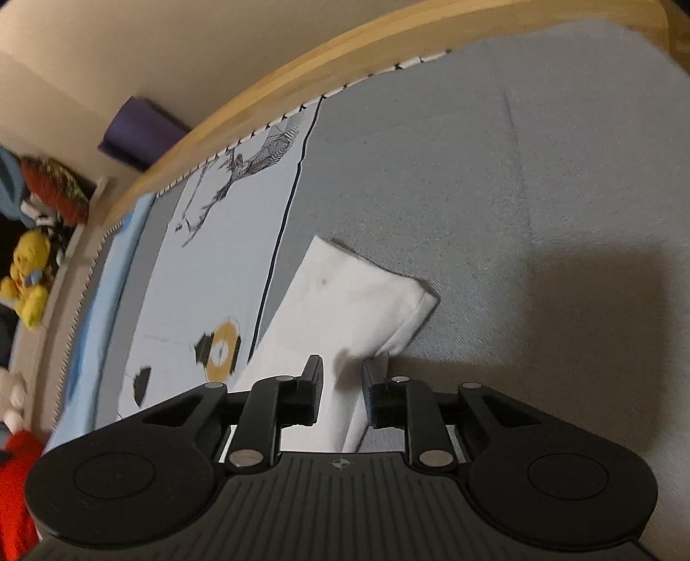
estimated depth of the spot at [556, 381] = 5 inches.
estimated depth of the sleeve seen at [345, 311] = 8 inches.
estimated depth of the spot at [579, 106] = 6 inches.
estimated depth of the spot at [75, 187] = 33 inches.
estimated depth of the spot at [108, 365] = 18 inches.
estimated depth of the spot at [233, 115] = 16 inches.
